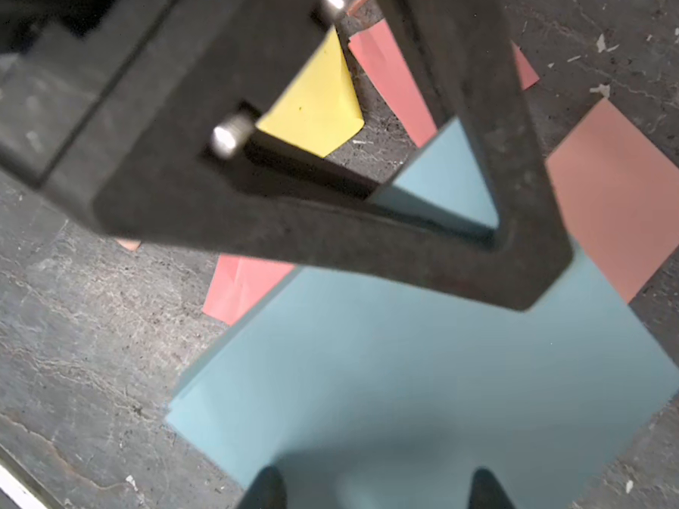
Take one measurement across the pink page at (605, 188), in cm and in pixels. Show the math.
True size ≈ 7.9 cm
Edge pixels: (560, 143), (671, 253)
Size in pixels = √((671 - 560)² + (253 - 143)²) = 156 px
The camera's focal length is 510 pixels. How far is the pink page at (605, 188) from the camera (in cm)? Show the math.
Distance = focal length · true size / size in pixels = 510 · 7.9 / 156 = 25.8 cm
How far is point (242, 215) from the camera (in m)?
0.071
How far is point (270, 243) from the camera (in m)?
0.075
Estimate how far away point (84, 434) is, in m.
0.279
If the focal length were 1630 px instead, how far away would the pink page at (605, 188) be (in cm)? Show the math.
Distance = focal length · true size / size in pixels = 1630 · 7.9 / 156 = 82.5 cm
